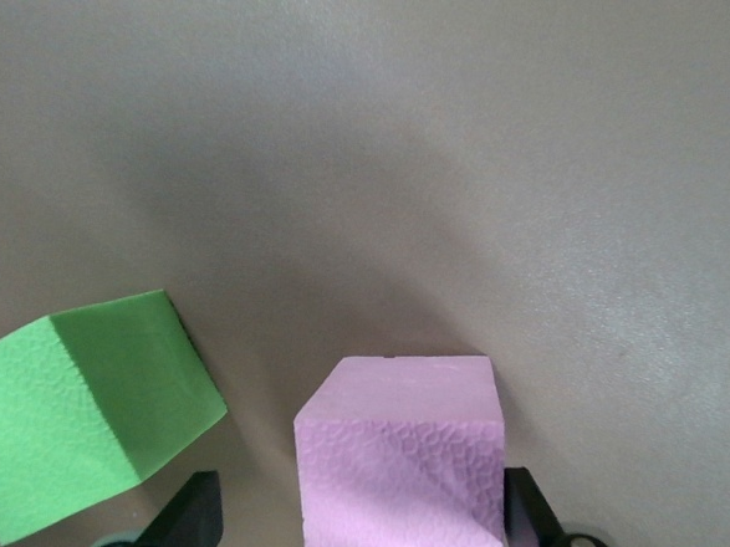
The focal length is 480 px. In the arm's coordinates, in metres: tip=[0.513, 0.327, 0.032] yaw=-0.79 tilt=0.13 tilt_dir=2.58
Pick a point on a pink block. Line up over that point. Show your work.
Pink block: pixel (403, 473)
Spot straight below the gripper: (362, 475)
Offset right in the picture ≈ 0.017 m
Offset up in the picture ≈ 0.017 m
Picture right, in the arm's axes = (cos(yaw), sin(yaw)) = (cos(-0.79), sin(-0.79)) = (0.704, -0.710)
Picture up, in the arm's axes = (-sin(yaw), cos(yaw)) = (0.710, 0.704)
Move = offset right × picture right + offset up × picture up = 0.017 × (0.704, -0.710) + 0.017 × (0.710, 0.704) = (0.024, 0.000) m
New position = tip + move = (0.513, 0.327) + (0.024, 0.000) = (0.537, 0.327) m
Distance to move = √(0.024² + 0.000²) = 0.024 m
Lined up to begin with (within 0.02 m)? 0.024 ≥ 0.02, so no
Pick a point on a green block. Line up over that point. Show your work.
Green block: pixel (101, 409)
Spot straight below the gripper: (362, 475)
Offset right in the picture ≈ -0.079 m
Offset up in the picture ≈ 0.028 m
Picture right, in the arm's axes = (cos(yaw), sin(yaw)) = (cos(-0.79), sin(-0.79)) = (0.704, -0.710)
Picture up, in the arm's axes = (-sin(yaw), cos(yaw)) = (0.710, 0.704)
Move = offset right × picture right + offset up × picture up = -0.079 × (0.704, -0.710) + 0.028 × (0.710, 0.704) = (-0.036, 0.076) m
New position = tip + move = (0.513, 0.327) + (-0.036, 0.076) = (0.477, 0.403) m
Distance to move = √((-0.036)² + 0.076²) = 0.084 m
Lined up to begin with (within 0.02 m)? 0.084 ≥ 0.02, so no
